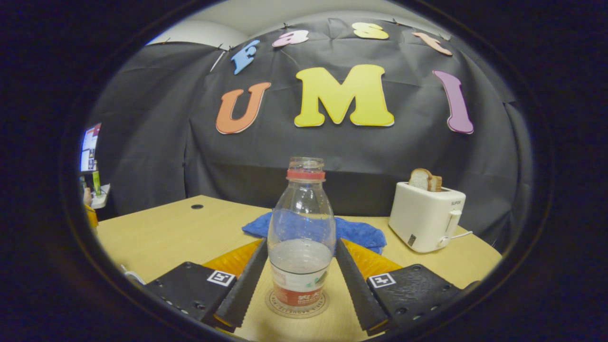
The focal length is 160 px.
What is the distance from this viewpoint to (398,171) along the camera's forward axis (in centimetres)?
43.2

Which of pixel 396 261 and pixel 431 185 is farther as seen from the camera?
pixel 431 185

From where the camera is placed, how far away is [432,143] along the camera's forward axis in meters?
0.368

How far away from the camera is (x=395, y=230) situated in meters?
0.368

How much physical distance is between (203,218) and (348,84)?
77.0 cm

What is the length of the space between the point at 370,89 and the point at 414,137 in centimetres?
24.8

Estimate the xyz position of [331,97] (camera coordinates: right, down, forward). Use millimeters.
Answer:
(96, -326, 491)

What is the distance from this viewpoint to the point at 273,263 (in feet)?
0.371

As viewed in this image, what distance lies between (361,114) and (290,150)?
29.9 centimetres

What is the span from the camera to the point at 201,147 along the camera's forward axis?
759mm

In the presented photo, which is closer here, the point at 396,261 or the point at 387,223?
the point at 396,261

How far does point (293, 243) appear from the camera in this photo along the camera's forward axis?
0.107 metres

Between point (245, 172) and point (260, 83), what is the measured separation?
52.9 centimetres

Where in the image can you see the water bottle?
(300, 237)

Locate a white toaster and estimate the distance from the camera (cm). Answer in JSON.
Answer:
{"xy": [424, 216], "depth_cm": 24.4}

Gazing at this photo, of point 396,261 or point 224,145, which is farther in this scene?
point 224,145

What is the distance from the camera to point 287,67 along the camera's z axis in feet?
1.862

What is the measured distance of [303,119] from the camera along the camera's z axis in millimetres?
539

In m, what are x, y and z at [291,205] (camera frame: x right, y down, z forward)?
(-0.011, 0.028, 0.117)
